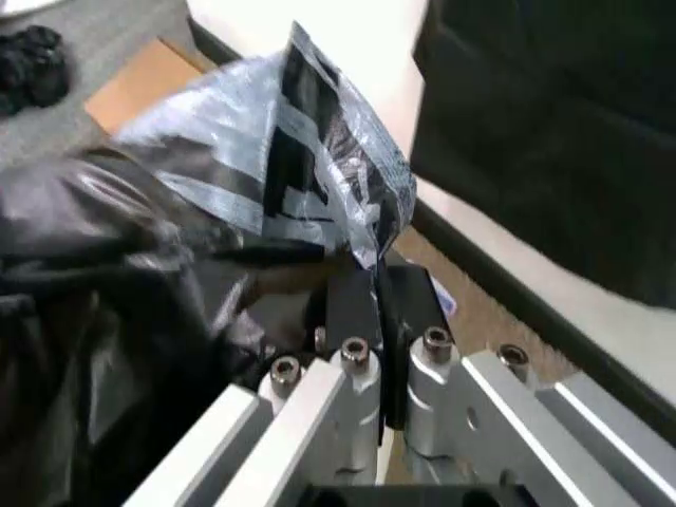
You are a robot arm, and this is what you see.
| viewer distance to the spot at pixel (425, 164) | 339 mm |
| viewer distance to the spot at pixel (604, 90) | 218 mm |
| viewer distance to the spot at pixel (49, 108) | 735 mm |
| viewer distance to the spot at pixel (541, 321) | 478 mm |
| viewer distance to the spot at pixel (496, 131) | 284 mm |
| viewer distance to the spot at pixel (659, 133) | 215 mm |
